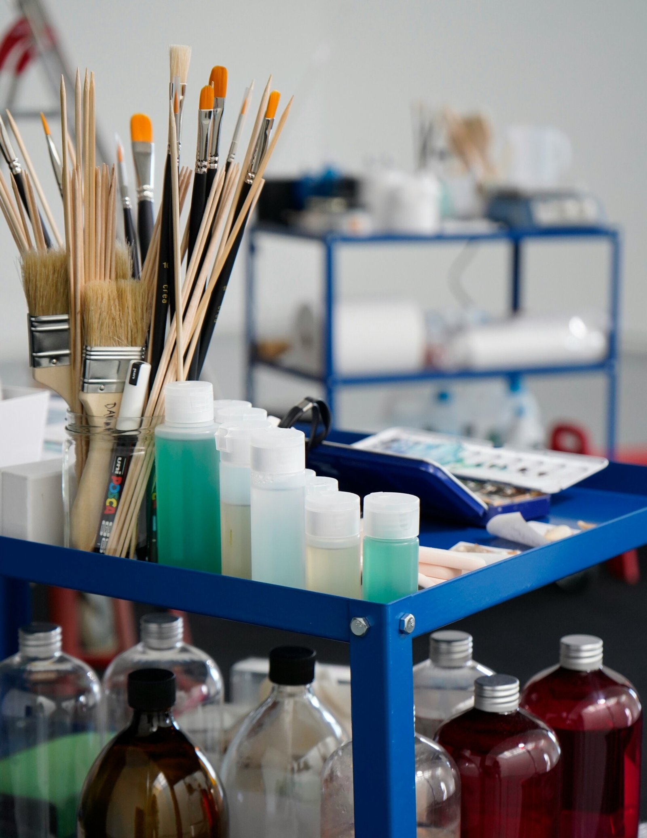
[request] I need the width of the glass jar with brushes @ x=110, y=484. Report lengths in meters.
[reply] Best guess: 0.068 meters.
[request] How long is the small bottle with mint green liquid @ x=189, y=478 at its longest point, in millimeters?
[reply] Somewhere around 138 millimeters.
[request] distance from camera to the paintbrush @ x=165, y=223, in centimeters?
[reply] 122.0 centimeters, roughly.
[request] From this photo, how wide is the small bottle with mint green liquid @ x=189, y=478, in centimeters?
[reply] It measures about 4.4 centimeters.
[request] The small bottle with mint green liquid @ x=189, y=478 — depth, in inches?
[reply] The small bottle with mint green liquid @ x=189, y=478 sits about 47.1 inches away.
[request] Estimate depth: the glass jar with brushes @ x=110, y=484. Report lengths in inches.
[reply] Roughly 48.1 inches.
